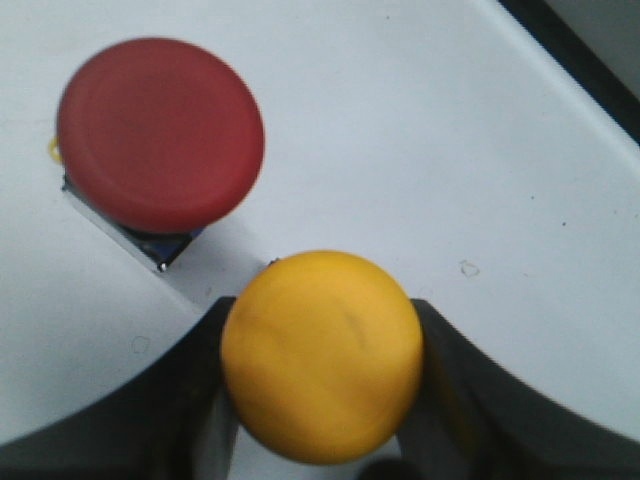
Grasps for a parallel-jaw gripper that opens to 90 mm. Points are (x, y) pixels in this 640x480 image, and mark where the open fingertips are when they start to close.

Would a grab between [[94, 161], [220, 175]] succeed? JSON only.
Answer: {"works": false, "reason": "too_narrow"}

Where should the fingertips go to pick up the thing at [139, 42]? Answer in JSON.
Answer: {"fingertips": [[19, 149], [279, 195]]}

